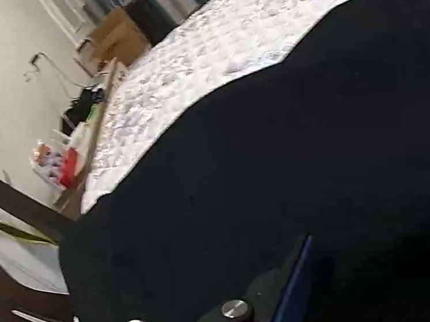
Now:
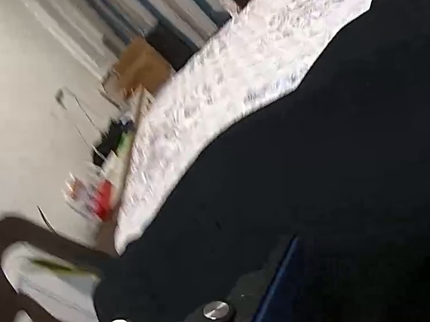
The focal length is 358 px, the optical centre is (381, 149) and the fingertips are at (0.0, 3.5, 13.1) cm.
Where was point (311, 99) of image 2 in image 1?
[296, 79]
